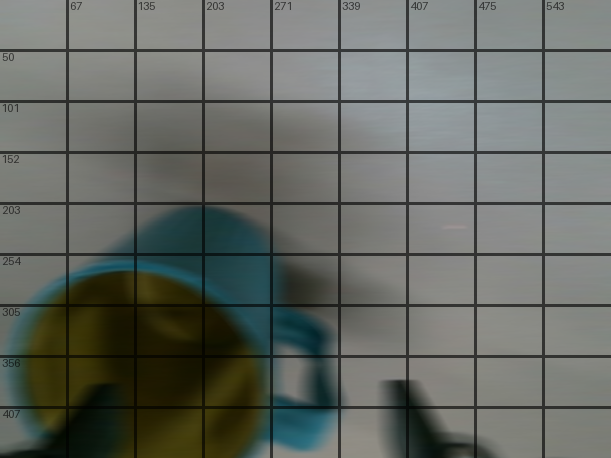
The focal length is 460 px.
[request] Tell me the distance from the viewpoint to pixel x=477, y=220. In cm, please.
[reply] Approx. 21.6 centimetres
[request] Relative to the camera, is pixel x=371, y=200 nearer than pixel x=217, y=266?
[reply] No
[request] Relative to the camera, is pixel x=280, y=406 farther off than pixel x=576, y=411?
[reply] No
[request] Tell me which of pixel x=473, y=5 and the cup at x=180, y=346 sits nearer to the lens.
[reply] Pixel x=473, y=5
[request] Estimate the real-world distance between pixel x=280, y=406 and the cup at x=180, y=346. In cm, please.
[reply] Approx. 7.2 centimetres
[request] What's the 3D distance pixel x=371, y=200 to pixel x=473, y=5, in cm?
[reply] Approx. 9.3 centimetres
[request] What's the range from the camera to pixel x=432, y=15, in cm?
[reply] Approx. 19.5 centimetres
